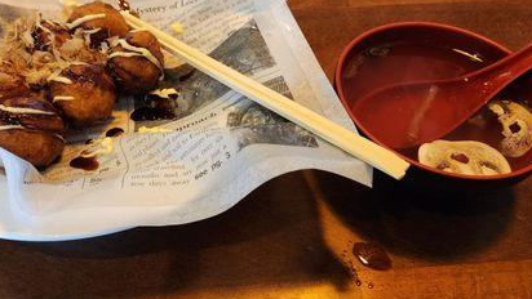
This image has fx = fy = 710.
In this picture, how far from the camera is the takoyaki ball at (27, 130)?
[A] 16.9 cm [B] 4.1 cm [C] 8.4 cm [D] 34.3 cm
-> [D]
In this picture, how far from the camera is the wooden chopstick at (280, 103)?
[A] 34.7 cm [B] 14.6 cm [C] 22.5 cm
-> [A]
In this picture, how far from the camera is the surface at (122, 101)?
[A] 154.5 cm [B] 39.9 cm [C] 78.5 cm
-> [B]
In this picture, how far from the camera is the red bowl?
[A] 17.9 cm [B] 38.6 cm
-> [B]
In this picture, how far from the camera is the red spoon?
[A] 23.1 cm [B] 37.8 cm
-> [B]
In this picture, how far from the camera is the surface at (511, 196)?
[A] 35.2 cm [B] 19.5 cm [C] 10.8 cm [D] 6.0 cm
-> [A]
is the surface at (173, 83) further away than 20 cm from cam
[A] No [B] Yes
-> [B]
